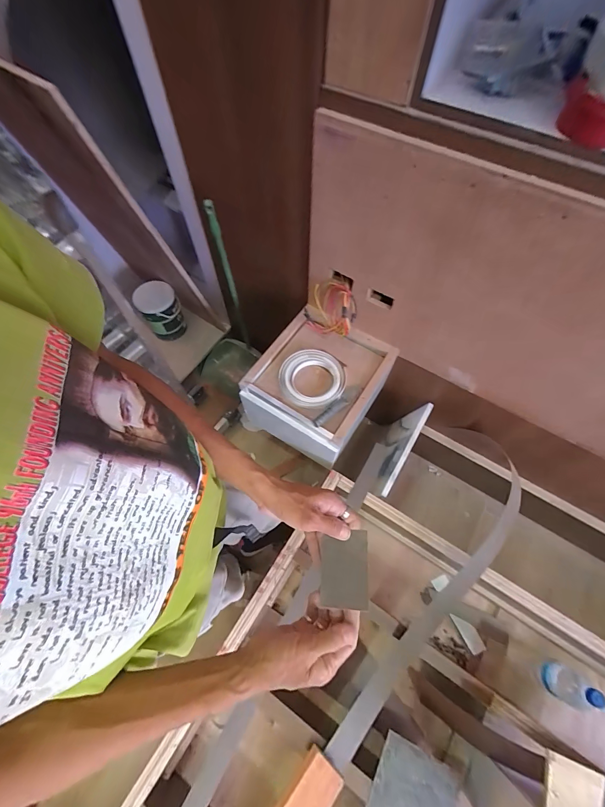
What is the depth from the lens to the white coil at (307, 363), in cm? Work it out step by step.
Opposite edges: (278, 378), (346, 378)
True span across the view ≈ 20.6 cm
Apparent span = 346 − 278 = 68 px
Focal length ≈ 320 px
Depth = focal length × true span / apparent span = 320 × 20.6 / 68 = 96.9 cm
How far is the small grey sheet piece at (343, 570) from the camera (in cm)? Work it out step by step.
Opposite edges: (352, 530), (352, 610)
True span across the view ≈ 9.9 cm
Apparent span = 610 − 530 = 80 px
Depth = focal length × true span / apparent span = 320 × 9.9 / 80 = 39.6 cm
